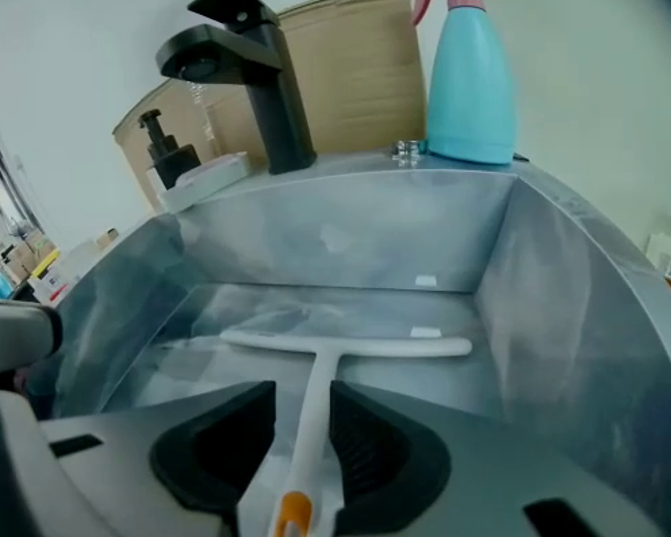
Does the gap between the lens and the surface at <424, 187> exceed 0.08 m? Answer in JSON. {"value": true}
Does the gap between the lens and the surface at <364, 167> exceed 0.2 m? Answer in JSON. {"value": false}
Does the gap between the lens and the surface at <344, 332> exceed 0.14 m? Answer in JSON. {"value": true}
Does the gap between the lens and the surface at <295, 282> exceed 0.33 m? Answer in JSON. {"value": false}
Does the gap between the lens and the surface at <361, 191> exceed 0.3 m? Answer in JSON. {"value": false}
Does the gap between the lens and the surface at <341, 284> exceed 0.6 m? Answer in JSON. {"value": false}
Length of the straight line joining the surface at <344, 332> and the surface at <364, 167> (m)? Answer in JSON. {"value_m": 0.153}
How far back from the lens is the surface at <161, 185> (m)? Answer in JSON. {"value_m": 0.218}
